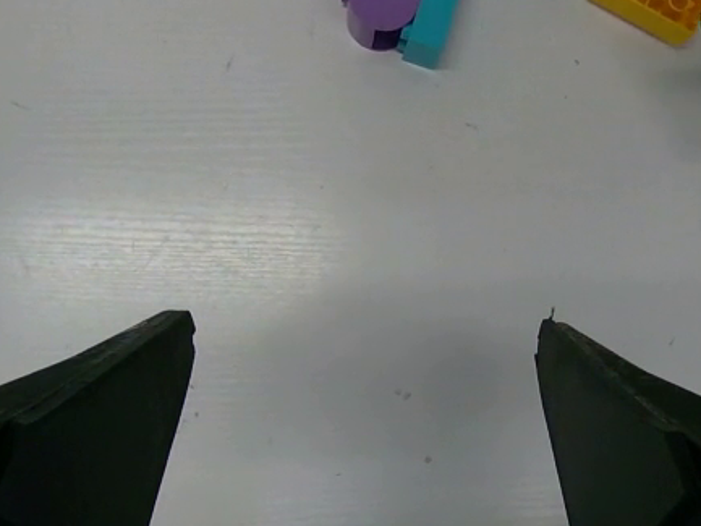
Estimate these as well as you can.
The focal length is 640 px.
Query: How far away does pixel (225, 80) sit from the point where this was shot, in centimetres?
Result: I'd estimate 36.4 cm.
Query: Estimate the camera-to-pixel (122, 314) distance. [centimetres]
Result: Roughly 35.7 cm.
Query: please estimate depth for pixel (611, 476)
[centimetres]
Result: Close to 9.8 cm.
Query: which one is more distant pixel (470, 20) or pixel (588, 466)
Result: It would be pixel (470, 20).
